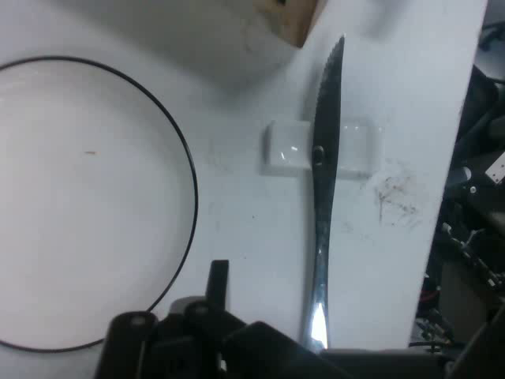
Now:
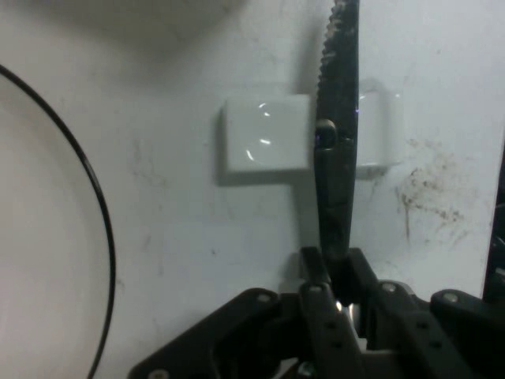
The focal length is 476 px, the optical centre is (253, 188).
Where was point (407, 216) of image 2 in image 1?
[381, 207]
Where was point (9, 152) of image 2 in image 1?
[134, 140]
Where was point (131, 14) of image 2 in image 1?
[218, 62]
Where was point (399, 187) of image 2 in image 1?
[377, 187]
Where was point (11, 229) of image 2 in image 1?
[130, 188]
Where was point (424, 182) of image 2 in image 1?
[394, 186]
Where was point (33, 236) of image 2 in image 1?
[143, 194]
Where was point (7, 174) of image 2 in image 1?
[131, 154]
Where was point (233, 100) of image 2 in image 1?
[277, 121]
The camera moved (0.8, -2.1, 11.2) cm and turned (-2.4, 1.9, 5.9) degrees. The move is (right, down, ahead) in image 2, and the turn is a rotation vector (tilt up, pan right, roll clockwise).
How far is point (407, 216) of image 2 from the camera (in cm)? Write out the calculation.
In image 1: (381, 207)
Lens distortion: small
Corrected for the turn = (381, 207) rotated by (2.4, -1.9, -5.9) degrees = (364, 175)
Shift in x = 364 - 407 = -43 px
Pixels from centre = 364 - 253 = 111 px
Depth = (focal length * move right - pixels from centre * move ahead) / shift = (476 * 0.8 - 111 * 11.2) / (-43) = (380.8 - 1243.2) / (-43) = -862.4 / (-43) = 20.1 cm
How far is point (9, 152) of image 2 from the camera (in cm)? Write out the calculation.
In image 1: (134, 140)
Lens distortion: small
Corrected for the turn = (134, 140) rotated by (2.4, -1.9, -5.9) degrees = (111, 133)
Shift in x = 111 - 9 = 102 px
Pixels from centre = 111 - 253 = -142 px
Depth = (focal length * move right - pixels from centre * move ahead) / shift = (476 * 0.8 - (-142) * 11.2) / 102 = (380.8 - (-1590.4)) / 102 = 1971.2 / 102 = 19.3 cm
